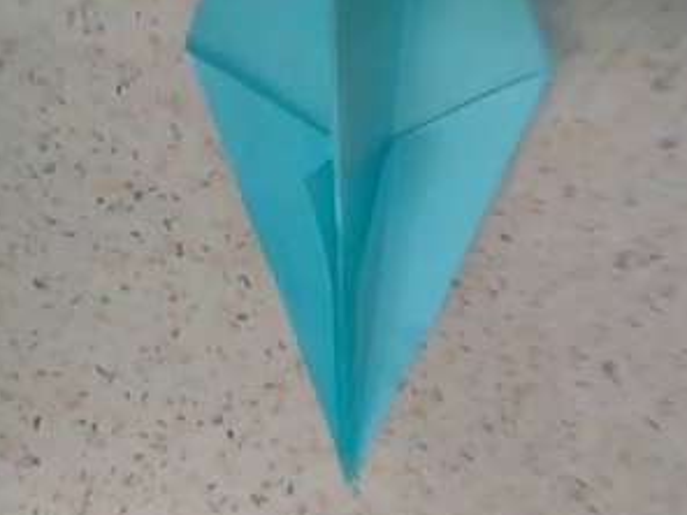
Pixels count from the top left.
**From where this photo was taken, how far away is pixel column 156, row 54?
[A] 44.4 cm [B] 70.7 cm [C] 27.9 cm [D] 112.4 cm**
C

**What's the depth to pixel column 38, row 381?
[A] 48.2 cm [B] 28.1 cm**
B

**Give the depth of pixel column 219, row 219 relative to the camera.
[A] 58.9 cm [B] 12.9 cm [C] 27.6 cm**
C

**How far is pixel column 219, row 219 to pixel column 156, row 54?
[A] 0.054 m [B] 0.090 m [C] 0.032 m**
A

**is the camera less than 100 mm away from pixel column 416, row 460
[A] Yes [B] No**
B

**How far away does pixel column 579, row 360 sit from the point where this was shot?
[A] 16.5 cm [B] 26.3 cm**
B

